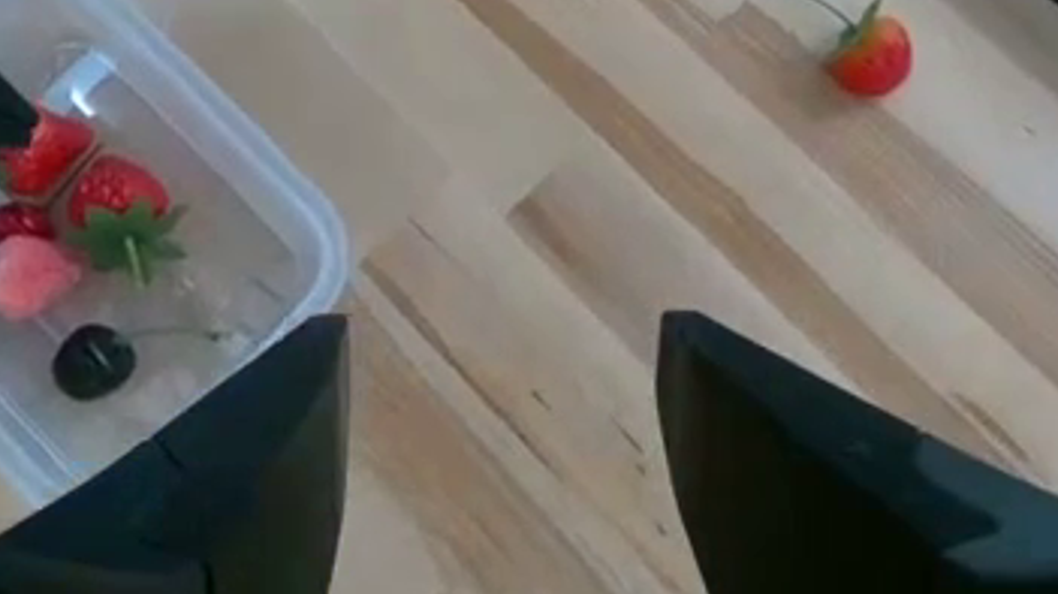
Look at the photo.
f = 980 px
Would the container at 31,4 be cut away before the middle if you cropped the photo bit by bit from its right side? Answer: No.
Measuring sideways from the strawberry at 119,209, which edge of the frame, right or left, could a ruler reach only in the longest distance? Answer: Right.
